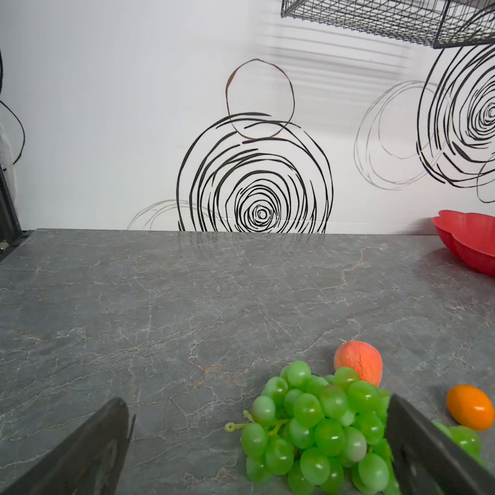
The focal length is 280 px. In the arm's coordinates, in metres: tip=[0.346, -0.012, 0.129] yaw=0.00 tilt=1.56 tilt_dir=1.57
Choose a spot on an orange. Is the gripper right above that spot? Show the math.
Orange: at (471, 408)
Where the gripper would land: below the picture
Offset right in the picture ≈ 0.187 m
Offset up in the picture ≈ 0.085 m
Picture right, in the arm's axes = (cos(yaw), sin(yaw)) = (cos(0.00), sin(0.00)) = (1.000, 0.000)
Picture up, in the arm's axes = (-sin(yaw), cos(yaw)) = (0.000, 1.000)
Move = offset right * picture right + offset up * picture up = 0.187 * (1.000, 0.000) + 0.085 * (0.000, 1.000) = (0.187, 0.085) m
Goal = tip + move = (0.346, -0.012) + (0.187, 0.085) = (0.533, 0.073) m
Length of the move = sqrt(0.187^2 + 0.085^2) = 0.205 m
Lined up (within 0.02 m)? 0.205 >= 0.02, so no
